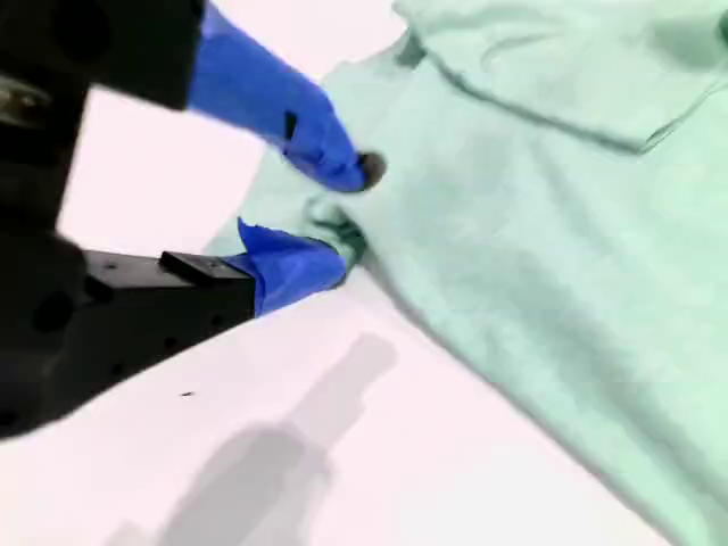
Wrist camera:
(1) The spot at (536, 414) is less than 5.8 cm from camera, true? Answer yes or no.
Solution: No.
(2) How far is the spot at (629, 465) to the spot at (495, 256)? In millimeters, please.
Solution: Approx. 63 mm.
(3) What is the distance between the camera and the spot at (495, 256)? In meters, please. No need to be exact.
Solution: Approx. 0.13 m.
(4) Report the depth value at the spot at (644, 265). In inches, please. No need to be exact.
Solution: Approx. 5 in.
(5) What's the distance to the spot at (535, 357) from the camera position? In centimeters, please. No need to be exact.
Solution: Approx. 12 cm.
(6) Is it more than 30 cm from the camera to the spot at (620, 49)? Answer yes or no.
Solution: No.
